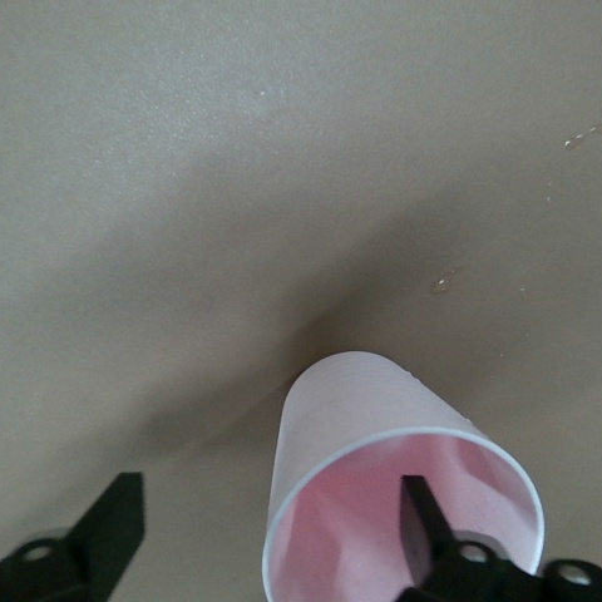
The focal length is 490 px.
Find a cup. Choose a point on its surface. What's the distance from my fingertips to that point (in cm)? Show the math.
Where the fingertips would meet: at (273, 490), depth ≈ 16.4 cm
Cup: at (363, 425), depth ≈ 12.4 cm
Forward = object depth − fingertip depth = 12.4 − 16.4 = -4.0 cm
Right of the fingertips ≈ 2.5 cm
Down from the fingertips ≈ -3.2 cm
Distance = √(forward² + right² + down²) = √((-4.0)² + 2.5² + (-3.2)²) = 5.7 cm
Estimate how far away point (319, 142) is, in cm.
17.6
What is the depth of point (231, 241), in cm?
18.2
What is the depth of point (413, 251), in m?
0.191
